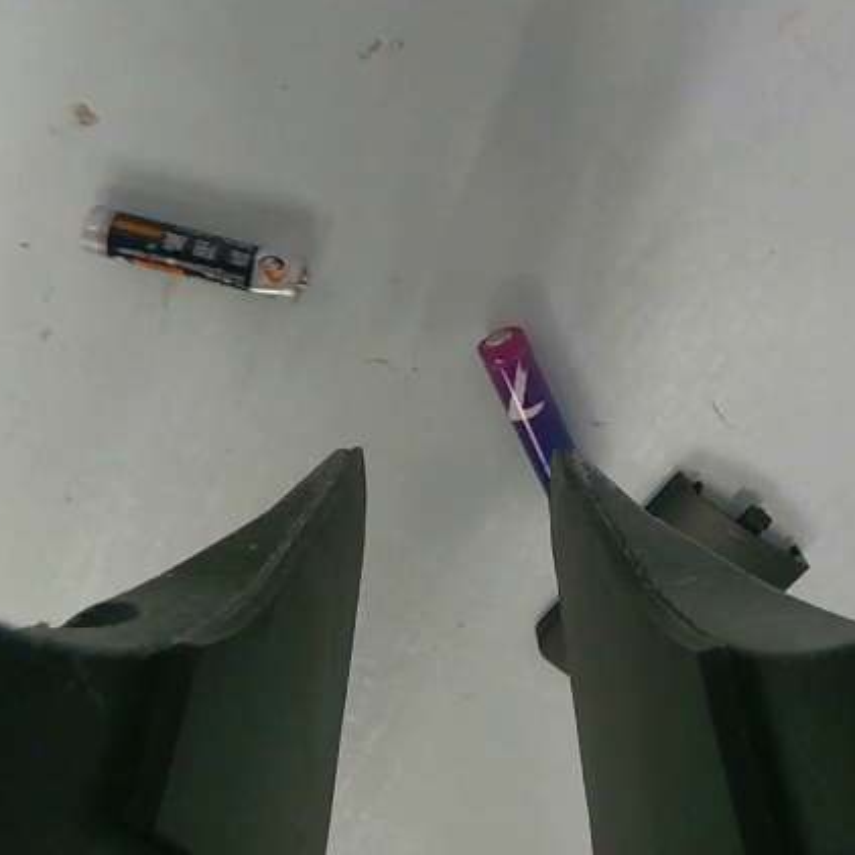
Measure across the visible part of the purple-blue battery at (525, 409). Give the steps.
Physical size ≈ 1.1 cm
Endpoints: (508, 418), (554, 397)
Size in pixels = sqrt((554 - 508)^2 + (418 - 397)^2) = 51 px
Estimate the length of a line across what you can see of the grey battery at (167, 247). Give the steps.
Physical size ≈ 4.4 cm
Endpoints: (84, 226), (308, 284)
Size in pixels = sqrt((308 - 84)^2 + (284 - 226)^2) = 231 px
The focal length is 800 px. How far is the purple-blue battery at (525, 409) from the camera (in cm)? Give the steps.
Distance = focal length * physical size / size in pixels = 800 * 1.1 / 51 = 17.3 cm
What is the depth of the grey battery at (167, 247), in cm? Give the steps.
Distance = focal length * physical size / size in pixels = 800 * 4.4 / 231 = 15.2 cm
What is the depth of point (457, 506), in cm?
18.3
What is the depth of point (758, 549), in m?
0.18
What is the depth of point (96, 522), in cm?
18.8
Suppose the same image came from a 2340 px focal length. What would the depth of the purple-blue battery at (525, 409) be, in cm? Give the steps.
Distance = focal length * physical size / size in pixels = 2340 * 1.1 / 51 = 50.5 cm
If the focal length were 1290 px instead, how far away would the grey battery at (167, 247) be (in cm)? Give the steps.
Distance = focal length * physical size / size in pixels = 1290 * 4.4 / 231 = 24.6 cm
